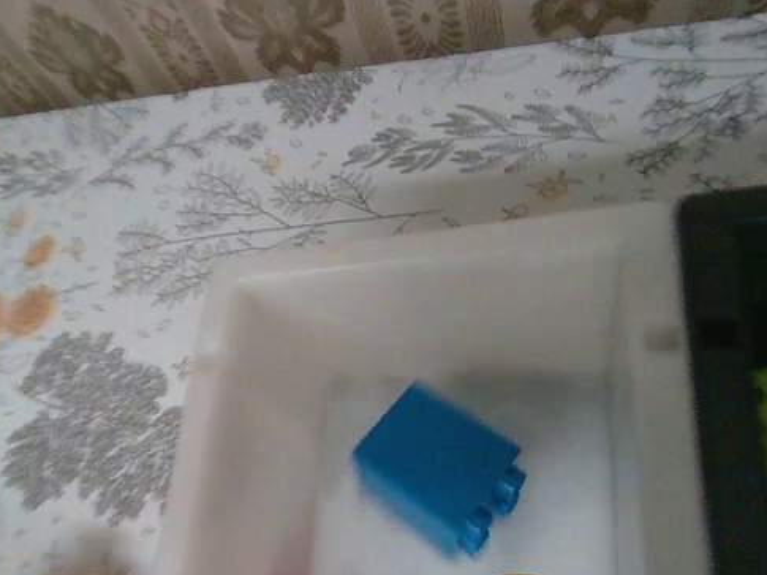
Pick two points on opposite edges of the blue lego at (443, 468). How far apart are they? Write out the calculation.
True span ≈ 4.5 cm
Edges: (379, 418), (502, 515)
Span in pixels = √((502 - 379)² + (515 - 418)²) = 157 px
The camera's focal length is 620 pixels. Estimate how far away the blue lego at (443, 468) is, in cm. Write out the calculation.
Distance from the camera = focal length × true span / span in pixels = 620 × 4.5 / 157 = 17.8 cm
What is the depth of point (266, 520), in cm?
19.2
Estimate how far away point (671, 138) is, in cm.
22.6
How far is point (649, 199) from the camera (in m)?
0.221
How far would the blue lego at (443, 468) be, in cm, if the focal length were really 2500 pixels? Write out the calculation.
Distance from the camera = focal length × true span / span in pixels = 2500 × 4.5 / 157 = 71.7 cm
